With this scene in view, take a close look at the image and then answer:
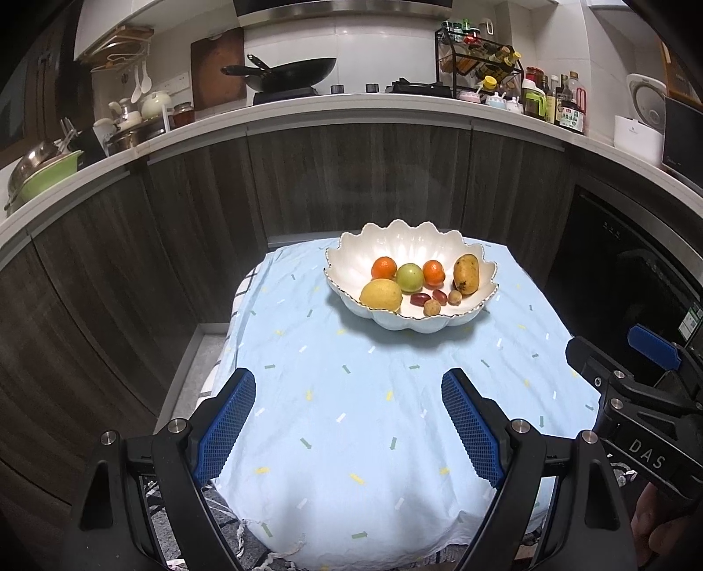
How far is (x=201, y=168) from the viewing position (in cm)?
60.3

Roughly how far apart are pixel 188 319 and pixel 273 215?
0.546m

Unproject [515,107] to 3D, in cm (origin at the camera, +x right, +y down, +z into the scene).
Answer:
(63.0, -72.1, 67.8)

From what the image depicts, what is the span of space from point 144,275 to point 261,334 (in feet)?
1.859

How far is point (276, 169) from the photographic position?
630 millimetres

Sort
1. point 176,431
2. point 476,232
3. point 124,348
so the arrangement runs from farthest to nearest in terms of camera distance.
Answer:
point 476,232
point 124,348
point 176,431

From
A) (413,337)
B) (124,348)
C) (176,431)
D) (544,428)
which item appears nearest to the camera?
(176,431)

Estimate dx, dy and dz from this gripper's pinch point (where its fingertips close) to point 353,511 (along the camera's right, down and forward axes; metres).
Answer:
(0.006, 0.168, 0.069)

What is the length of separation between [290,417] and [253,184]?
605 millimetres

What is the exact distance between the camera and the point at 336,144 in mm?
596

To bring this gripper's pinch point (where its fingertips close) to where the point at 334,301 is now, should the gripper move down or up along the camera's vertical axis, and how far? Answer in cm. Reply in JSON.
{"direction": "up", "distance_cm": 3.0}

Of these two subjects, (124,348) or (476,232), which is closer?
(124,348)

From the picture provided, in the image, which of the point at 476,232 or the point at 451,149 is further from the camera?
the point at 476,232

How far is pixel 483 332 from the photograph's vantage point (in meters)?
0.371

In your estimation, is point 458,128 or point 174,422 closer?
point 174,422

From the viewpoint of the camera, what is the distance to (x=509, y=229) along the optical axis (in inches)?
29.22

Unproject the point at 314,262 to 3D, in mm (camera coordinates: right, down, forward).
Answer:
(-67, -72, 541)

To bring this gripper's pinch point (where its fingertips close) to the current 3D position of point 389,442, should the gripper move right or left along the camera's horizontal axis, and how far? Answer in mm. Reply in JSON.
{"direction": "right", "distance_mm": 45}

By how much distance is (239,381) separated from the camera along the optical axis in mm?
97

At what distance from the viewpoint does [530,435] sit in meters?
0.062

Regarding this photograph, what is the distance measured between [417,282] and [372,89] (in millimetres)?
578

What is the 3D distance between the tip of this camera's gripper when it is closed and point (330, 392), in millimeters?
200

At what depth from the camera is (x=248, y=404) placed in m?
0.102

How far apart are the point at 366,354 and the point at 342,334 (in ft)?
0.164

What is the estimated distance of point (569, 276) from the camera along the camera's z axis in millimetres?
692

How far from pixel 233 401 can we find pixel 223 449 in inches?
0.73

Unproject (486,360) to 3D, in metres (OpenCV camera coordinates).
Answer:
(0.191, 0.086, 0.333)
